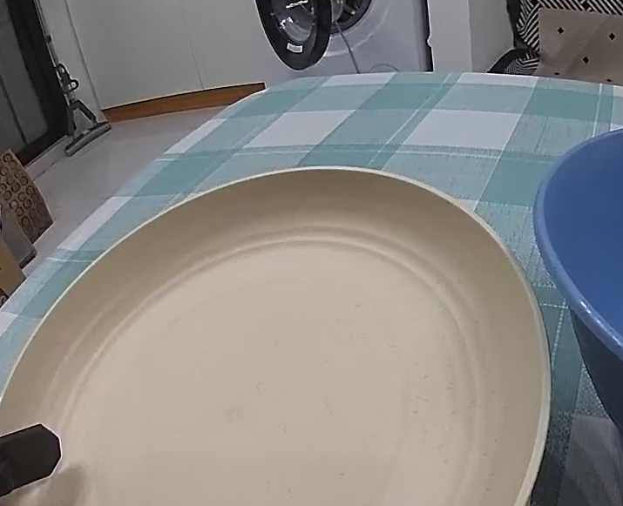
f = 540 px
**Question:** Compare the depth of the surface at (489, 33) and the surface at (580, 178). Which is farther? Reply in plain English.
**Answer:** The surface at (489, 33) is more distant.

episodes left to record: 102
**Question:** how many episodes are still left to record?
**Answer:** There are 102 episodes left to record.

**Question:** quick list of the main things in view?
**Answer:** cream plate, blue bowl, checked tablecloth, front-loading washing machine, black gripper tip

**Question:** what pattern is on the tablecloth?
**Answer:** It has a plaid check pattern.

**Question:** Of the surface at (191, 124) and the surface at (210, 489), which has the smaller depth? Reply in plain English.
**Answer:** The surface at (210, 489) is in front.

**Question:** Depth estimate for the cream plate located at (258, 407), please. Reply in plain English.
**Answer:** About 16.7 centimeters.

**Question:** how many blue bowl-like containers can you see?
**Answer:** There is one, partly in view on the right.

